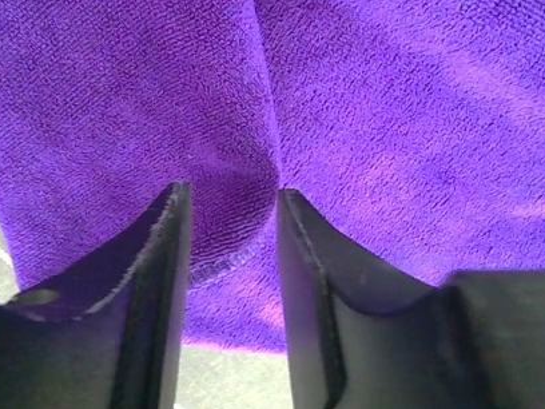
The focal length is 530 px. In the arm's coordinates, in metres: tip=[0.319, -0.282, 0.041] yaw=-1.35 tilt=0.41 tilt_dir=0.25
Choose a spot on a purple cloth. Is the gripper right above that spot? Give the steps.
Purple cloth: at (345, 4)
Going straight down, the gripper lands at: (233, 166)
Gap right in the image ~ 0.031 m
Gap up in the image ~ 0.050 m
Image right, in the arm's axes = (cos(yaw), sin(yaw)) = (cos(-1.35), sin(-1.35)) = (0.219, -0.976)
Image up, in the arm's axes = (-sin(yaw), cos(yaw)) = (0.976, 0.219)
Move = gap right * image right + gap up * image up = 0.031 * (0.219, -0.976) + 0.050 * (0.976, 0.219) = (0.056, -0.019) m
New position = tip + move = (0.319, -0.282) + (0.056, -0.019) = (0.375, -0.301) m
Distance to move = sqrt(0.056**2 + (-0.019)**2) = 0.059 m
Lined up (within 0.02 m)? 0.059 >= 0.02, so no
